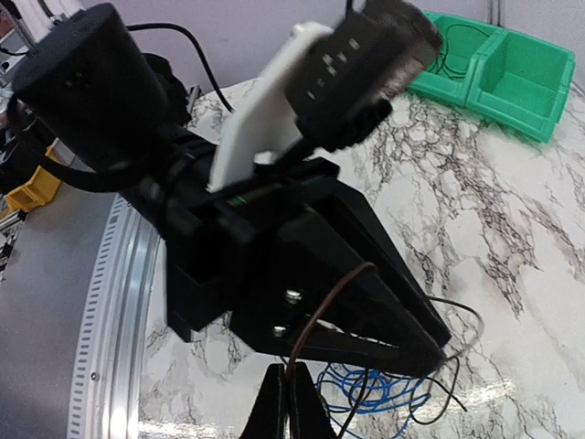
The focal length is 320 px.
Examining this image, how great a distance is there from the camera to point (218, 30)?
0.58 m

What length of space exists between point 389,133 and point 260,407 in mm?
388

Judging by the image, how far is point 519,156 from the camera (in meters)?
0.31

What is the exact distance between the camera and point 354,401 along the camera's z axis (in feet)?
0.74

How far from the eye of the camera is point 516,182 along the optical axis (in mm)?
291

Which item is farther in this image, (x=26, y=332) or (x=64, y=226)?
(x=64, y=226)

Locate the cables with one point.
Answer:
(376,384)

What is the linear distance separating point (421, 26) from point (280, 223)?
7.5cm

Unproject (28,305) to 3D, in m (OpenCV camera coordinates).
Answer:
(-0.464, 0.161, 0.424)

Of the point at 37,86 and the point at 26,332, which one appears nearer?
the point at 37,86

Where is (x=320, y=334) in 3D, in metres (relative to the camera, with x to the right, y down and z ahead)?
(0.014, 0.047, 0.121)

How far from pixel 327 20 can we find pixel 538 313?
63.1 centimetres

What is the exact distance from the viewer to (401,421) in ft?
0.67

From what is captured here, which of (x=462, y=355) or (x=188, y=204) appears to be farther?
(x=462, y=355)

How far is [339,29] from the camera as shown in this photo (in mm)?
77

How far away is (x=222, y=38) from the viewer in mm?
594

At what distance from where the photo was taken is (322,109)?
88 mm

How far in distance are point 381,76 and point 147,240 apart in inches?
16.02
